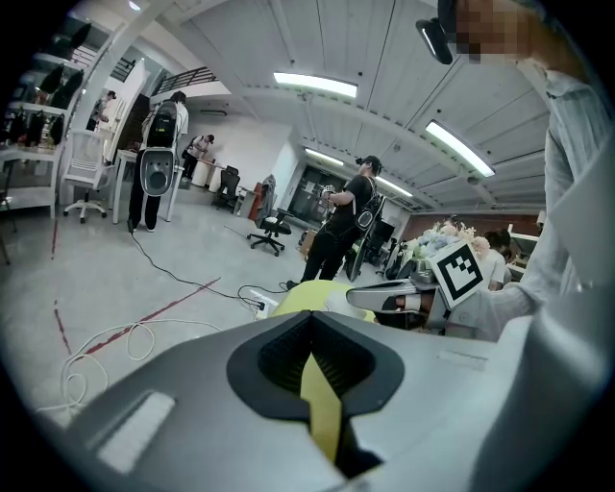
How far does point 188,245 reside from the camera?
133.8 cm

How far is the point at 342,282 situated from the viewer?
2.328 metres

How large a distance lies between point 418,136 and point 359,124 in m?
1.133

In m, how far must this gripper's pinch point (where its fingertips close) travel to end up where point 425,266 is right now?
0.191

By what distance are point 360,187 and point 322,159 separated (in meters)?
3.881

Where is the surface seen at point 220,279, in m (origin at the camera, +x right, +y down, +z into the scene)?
(-0.786, 0.324, 1.152)

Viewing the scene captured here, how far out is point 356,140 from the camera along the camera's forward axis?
294.1cm

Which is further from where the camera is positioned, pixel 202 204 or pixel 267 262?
pixel 202 204

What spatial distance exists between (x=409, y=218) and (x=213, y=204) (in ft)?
20.449

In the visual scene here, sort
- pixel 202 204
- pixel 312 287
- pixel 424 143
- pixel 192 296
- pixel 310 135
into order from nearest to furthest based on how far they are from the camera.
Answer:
pixel 312 287, pixel 192 296, pixel 424 143, pixel 202 204, pixel 310 135

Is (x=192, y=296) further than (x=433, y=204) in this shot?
No

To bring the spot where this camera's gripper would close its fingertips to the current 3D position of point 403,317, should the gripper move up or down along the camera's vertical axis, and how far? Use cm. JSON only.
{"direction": "down", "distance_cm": 6.0}

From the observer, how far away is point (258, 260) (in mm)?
1799

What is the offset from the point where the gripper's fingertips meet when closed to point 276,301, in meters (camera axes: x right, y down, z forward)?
(-0.305, 0.475, 1.127)

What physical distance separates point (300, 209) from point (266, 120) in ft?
9.231

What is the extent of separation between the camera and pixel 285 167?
3.964 meters

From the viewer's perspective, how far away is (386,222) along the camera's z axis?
4709 millimetres

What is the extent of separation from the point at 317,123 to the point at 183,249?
3600mm

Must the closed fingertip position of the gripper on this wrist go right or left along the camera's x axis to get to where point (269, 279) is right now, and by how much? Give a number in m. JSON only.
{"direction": "left", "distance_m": 0.441}

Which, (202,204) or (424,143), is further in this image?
(202,204)

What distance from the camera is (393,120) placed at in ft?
5.816

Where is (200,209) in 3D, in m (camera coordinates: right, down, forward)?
(-2.261, -0.699, 2.569)

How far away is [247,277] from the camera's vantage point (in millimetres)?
1376

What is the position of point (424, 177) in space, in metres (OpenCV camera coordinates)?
(2.855, -1.628, 2.884)

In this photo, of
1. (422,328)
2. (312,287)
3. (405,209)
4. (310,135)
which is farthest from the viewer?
(405,209)

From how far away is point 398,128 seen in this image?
5.950ft

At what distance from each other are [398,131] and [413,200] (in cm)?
305.5
